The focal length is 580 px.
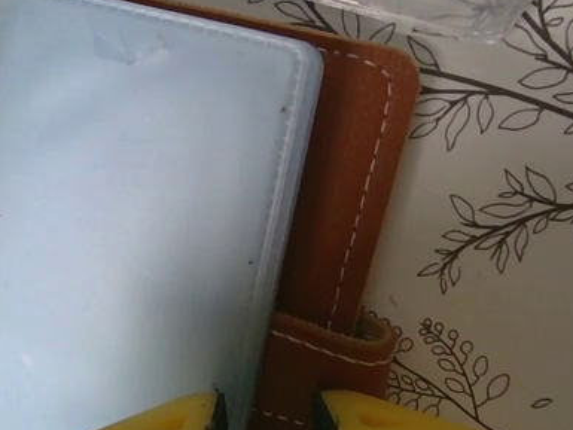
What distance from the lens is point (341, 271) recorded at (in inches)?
3.50

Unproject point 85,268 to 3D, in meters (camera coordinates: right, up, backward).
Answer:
(-0.031, -0.008, -0.089)

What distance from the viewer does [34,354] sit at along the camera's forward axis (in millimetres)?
95

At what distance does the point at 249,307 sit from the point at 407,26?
0.05 m

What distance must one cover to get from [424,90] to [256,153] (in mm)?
28

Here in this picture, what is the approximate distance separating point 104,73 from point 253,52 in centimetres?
2.3

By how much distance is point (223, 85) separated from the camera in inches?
3.06

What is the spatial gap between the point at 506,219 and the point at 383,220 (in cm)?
1.8

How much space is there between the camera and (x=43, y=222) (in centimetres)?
8.9

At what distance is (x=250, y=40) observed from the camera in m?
0.08

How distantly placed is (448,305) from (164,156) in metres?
0.05

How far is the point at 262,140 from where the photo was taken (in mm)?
78

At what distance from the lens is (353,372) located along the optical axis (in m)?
0.09

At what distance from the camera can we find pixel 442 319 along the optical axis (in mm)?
93

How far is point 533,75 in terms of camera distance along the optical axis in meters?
0.08

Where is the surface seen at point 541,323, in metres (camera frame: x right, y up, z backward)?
(0.038, -0.016, -0.090)

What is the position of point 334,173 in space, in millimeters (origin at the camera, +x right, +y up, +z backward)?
(7, 6, -85)
